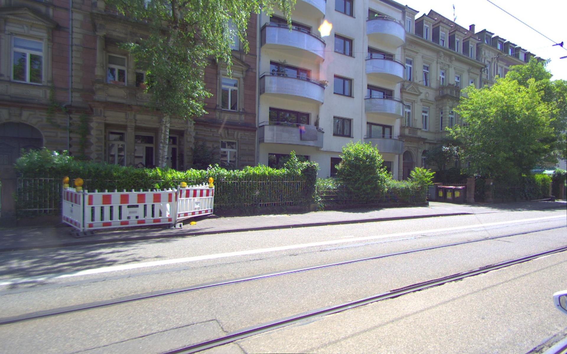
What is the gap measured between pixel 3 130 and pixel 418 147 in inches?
1078

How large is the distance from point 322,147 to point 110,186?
14.3 meters

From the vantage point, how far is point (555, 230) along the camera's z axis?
8491 mm

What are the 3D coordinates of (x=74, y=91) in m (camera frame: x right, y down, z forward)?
(-9.66, -3.86, 13.33)

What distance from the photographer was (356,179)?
14.5 metres

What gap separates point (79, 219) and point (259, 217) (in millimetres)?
5001

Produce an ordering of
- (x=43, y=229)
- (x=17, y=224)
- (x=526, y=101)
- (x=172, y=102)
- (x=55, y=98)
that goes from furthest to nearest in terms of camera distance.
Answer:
(x=526, y=101)
(x=55, y=98)
(x=172, y=102)
(x=17, y=224)
(x=43, y=229)

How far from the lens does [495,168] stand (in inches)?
843

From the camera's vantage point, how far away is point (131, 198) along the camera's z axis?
7.90 meters

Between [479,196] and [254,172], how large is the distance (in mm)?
18293

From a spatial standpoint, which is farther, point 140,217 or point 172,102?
point 172,102

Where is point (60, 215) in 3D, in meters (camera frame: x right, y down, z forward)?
(-6.30, 0.99, 8.15)

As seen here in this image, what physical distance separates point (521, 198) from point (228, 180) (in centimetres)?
2153

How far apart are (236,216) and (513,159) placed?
2276 cm

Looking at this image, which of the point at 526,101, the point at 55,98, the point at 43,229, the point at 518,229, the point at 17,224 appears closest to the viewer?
the point at 43,229

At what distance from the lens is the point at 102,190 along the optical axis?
7.50m

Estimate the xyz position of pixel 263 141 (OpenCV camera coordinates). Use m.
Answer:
(-1.40, -2.28, 18.30)

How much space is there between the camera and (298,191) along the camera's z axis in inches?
507

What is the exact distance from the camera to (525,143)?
20.1 metres

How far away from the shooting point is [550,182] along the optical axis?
27.8 metres

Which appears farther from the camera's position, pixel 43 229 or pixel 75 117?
pixel 75 117

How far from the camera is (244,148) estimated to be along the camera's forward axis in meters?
17.7

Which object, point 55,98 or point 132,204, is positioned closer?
point 132,204
